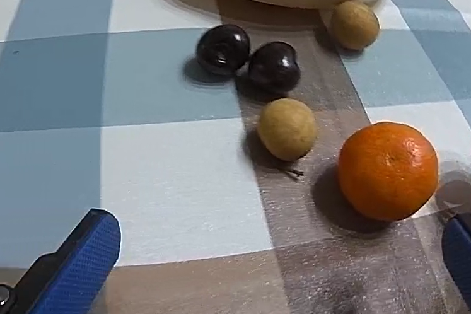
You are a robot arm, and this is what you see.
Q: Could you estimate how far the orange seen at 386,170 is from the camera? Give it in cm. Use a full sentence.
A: From the viewpoint of this photo, the orange seen at 386,170 is 13.9 centimetres away.
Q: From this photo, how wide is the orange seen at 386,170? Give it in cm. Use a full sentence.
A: Edge to edge, the orange seen at 386,170 spans 4.1 centimetres.
